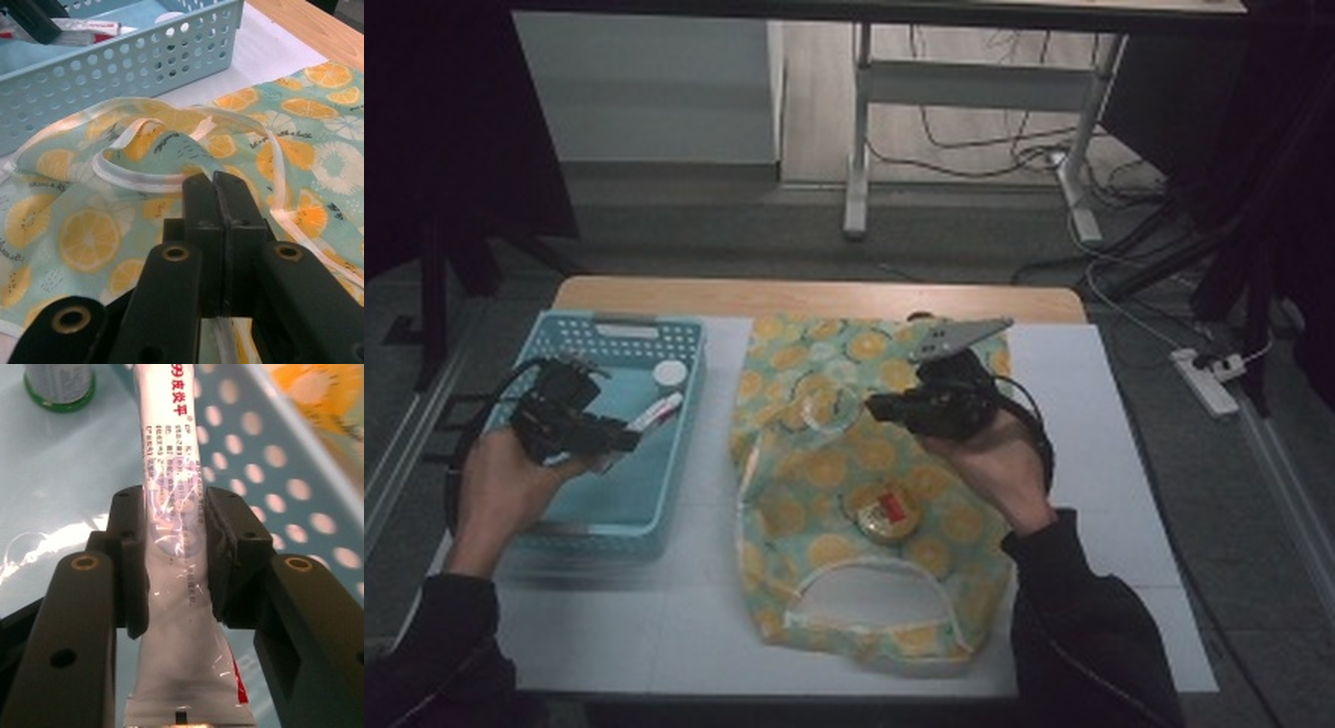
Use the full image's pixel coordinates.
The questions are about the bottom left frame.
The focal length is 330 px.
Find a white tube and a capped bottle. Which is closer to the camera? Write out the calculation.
White tube: pixel (170, 516), depth: about 9.6 cm
Capped bottle: pixel (59, 379), depth: about 16.1 cm
Compare the depths: 9.6 < 16.1
Answer: white tube
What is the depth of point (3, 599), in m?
0.163
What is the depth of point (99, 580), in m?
0.071
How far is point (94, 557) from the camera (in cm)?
7.9
